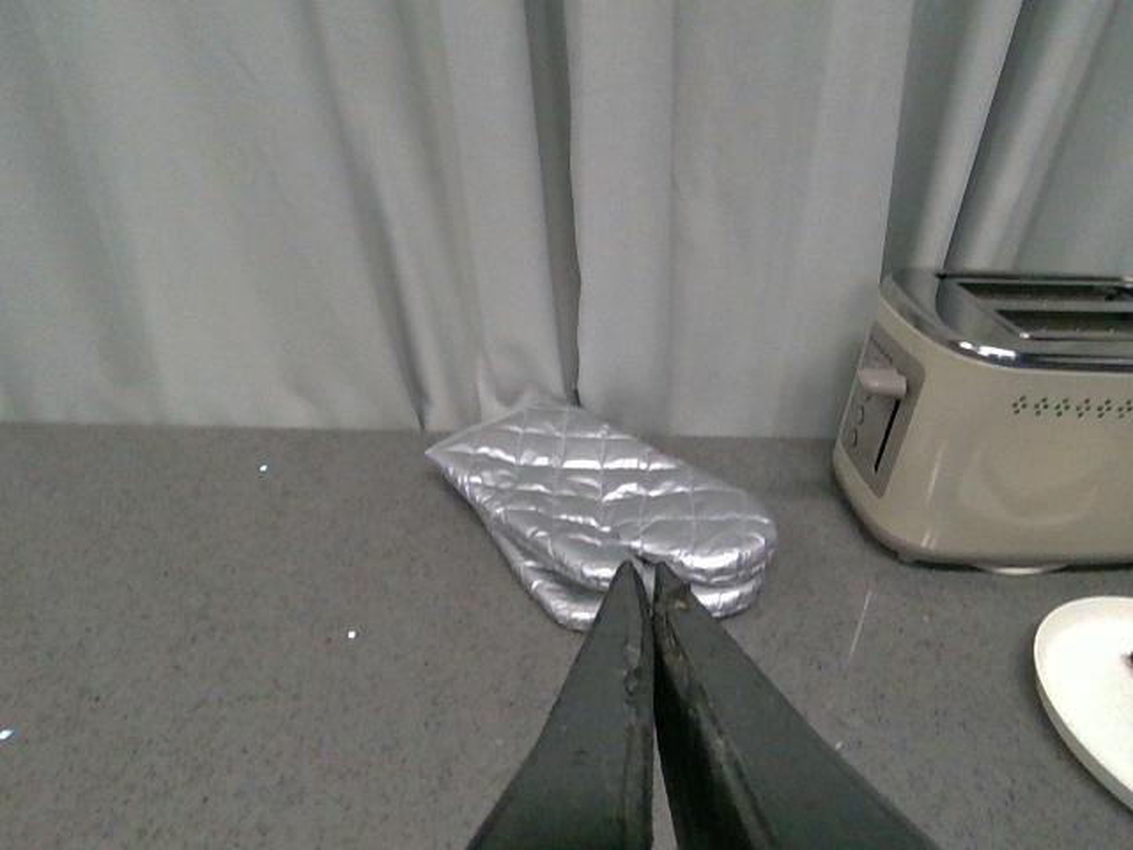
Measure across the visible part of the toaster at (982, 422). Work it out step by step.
Physical size ≈ 23.0 cm
Opposite edges: (982, 273), (982, 567)
Apparent size = 567 − 273 = 294 px
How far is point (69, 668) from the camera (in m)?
0.437
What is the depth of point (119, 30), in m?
0.516
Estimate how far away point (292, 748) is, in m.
0.394
